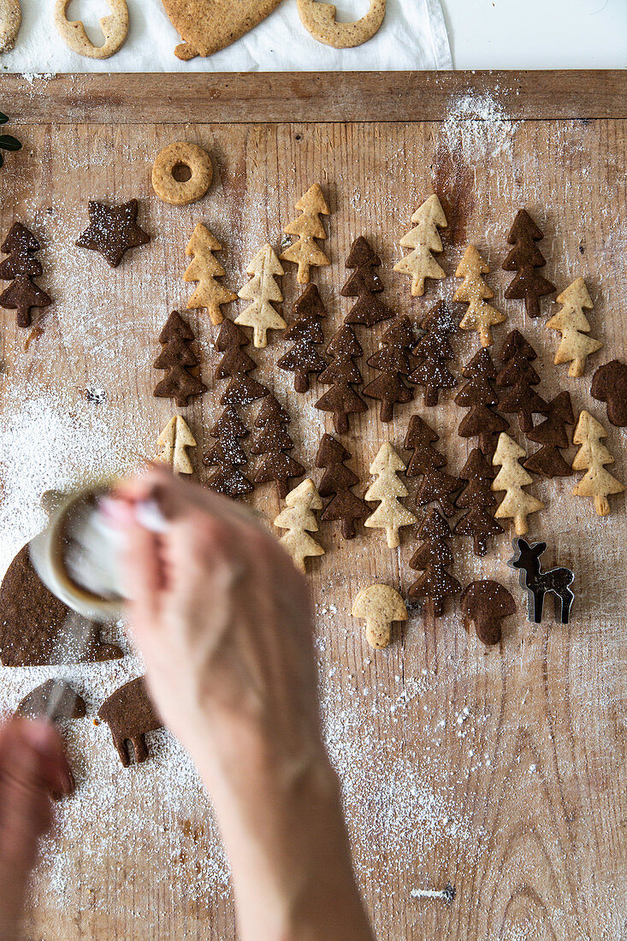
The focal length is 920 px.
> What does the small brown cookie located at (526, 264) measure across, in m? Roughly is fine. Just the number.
0.02
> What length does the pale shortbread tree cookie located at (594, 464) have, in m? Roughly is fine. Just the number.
0.06
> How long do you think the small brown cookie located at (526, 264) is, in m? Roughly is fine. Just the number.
0.06
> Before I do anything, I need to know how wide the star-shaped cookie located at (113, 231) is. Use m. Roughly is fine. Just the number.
0.04
